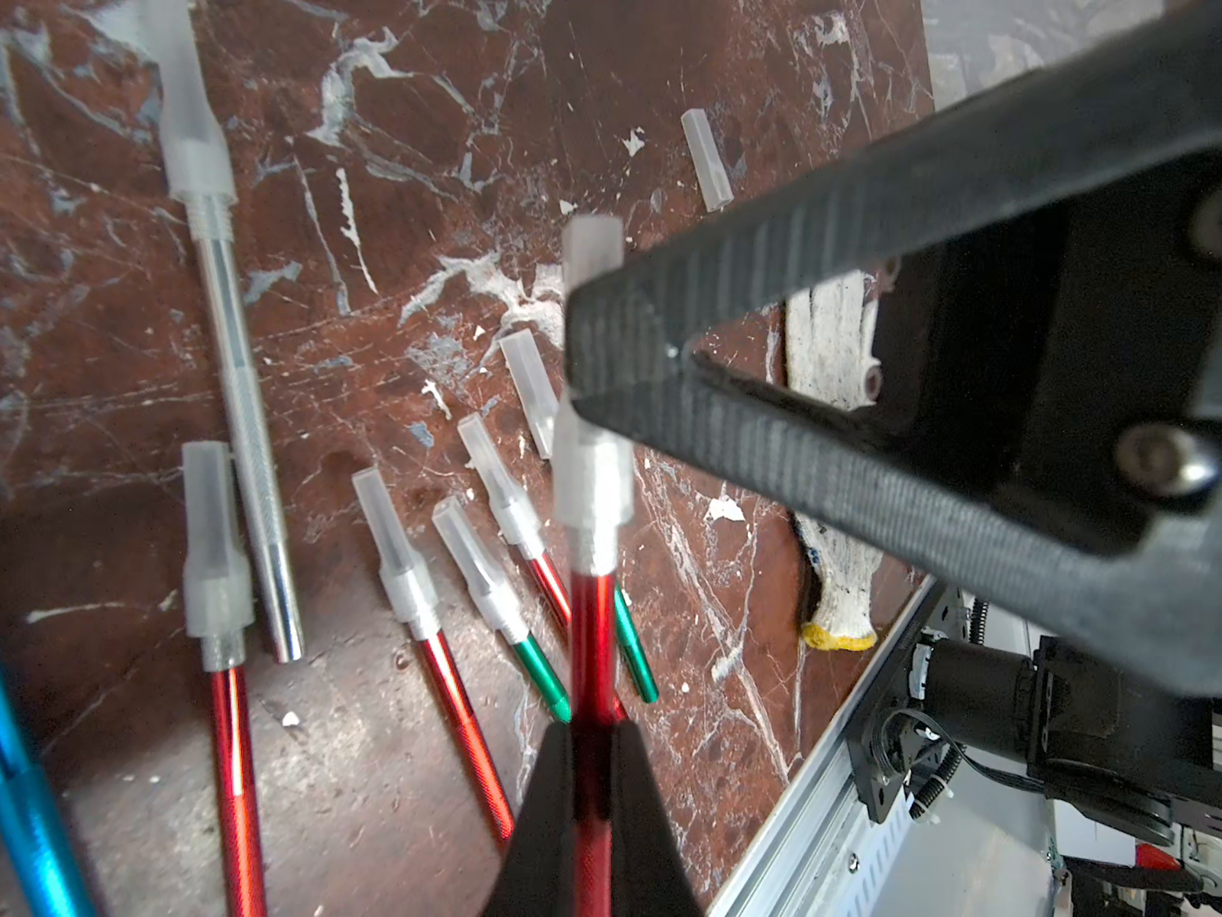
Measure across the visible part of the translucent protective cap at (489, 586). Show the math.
True size: about 4.9 cm
Opposite edges: (444, 499), (518, 642)
Size in the image = sqrt((518 - 444)^2 + (642 - 499)^2) = 161 px
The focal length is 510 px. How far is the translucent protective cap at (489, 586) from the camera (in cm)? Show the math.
Distance from the camera = focal length * true size / size in the image = 510 * 4.9 / 161 = 15.5 cm
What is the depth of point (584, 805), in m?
0.08
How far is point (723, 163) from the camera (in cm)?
25.3
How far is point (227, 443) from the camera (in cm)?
12.4
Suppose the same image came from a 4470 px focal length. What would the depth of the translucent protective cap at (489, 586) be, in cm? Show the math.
Distance from the camera = focal length * true size / size in the image = 4470 * 4.9 / 161 = 136.0 cm
